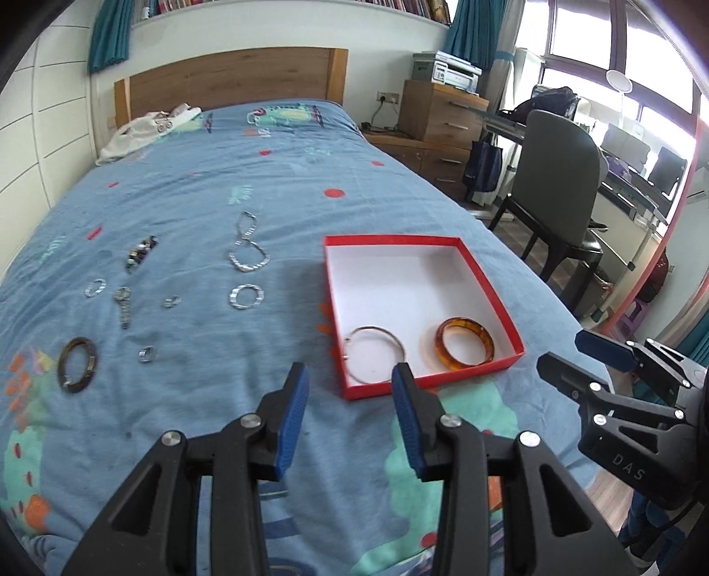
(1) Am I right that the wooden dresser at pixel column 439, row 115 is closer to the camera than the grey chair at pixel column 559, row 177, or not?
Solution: nope
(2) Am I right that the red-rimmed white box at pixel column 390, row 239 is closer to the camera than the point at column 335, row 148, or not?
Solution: yep
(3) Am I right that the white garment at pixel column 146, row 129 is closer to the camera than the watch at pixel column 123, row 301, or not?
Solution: nope
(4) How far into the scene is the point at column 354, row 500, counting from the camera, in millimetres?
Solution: I'd estimate 177 mm.
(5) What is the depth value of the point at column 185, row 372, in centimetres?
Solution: Around 23.1 cm.
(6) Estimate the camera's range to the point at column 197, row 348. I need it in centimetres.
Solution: Looks like 25.1 cm.
